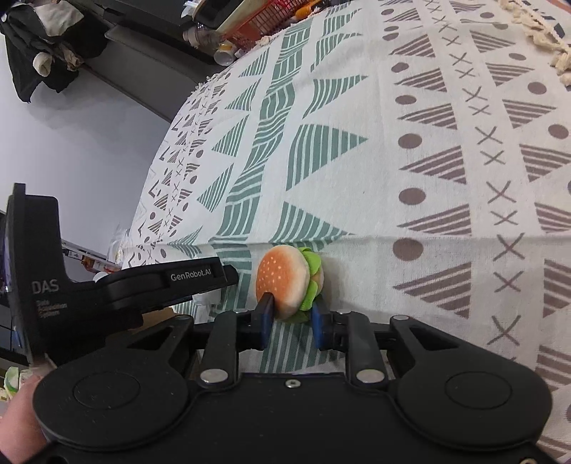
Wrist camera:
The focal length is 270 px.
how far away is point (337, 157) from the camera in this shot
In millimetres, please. 206mm.
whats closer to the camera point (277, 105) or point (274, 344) Point (274, 344).
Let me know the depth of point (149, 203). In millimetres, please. 496mm.
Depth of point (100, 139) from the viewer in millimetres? 1133mm.
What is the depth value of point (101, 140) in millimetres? 1141mm.
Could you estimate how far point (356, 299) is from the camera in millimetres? 159mm.
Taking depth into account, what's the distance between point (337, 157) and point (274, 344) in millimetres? 154mm.
